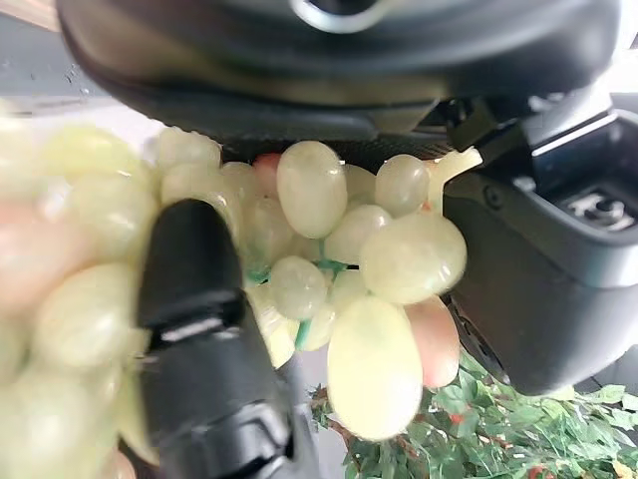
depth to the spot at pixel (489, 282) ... 7 centimeters.
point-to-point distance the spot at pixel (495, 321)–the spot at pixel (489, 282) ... 1 centimeter.
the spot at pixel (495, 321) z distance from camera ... 8 centimeters.
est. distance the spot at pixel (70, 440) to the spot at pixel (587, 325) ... 11 centimeters.
